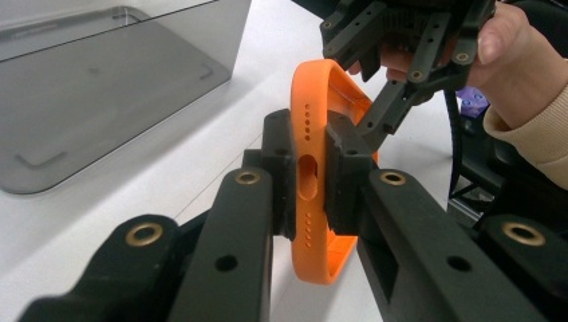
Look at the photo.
Query: What is the distance between the spot at pixel <279, 154> and the spot at pixel <421, 116>, measured point to point? Give it in millimeters. A rough figure will do. Write numbers in words.
Result: Three hundred seventy millimetres.
Query: The spot at pixel <381, 51> and the spot at pixel <277, 44>: which one is nearer to the camera?
Result: The spot at pixel <381, 51>.
Query: Find the depth of the spot at pixel <421, 116>. Give it in millimeters. A rough figure will do. Write numbers in words.
Result: Three hundred ninety-eight millimetres.
Query: what's the real distance the spot at pixel <277, 44> to the spot at pixel <381, 51>
Give it in millimeters. A rough figure will do. Write numbers in words.
Result: Two hundred nineteen millimetres.
Query: Is the spot at pixel <240, 62> nearer the camera than the spot at pixel <74, 48> is? True or false?
Result: False.
Query: between the spot at pixel <279, 154> and the spot at pixel <548, 185> which is further from camera
Result: The spot at pixel <548, 185>.
